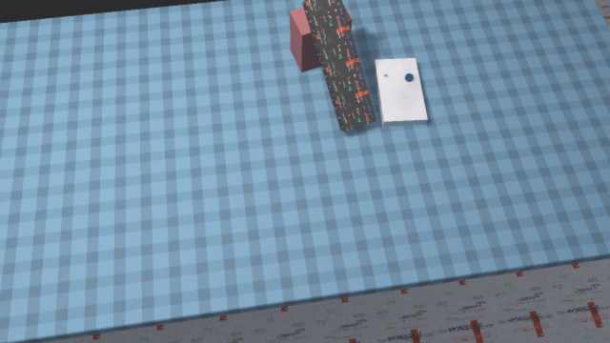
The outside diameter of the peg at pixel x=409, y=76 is 1.6 cm.
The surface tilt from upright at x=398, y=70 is 90 deg.
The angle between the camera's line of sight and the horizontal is 62 deg.
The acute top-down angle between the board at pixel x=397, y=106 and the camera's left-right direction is 87 deg.
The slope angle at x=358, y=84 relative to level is 35 deg.
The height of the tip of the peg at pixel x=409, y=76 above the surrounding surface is 0.6 cm.
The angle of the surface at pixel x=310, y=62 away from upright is 0 deg.
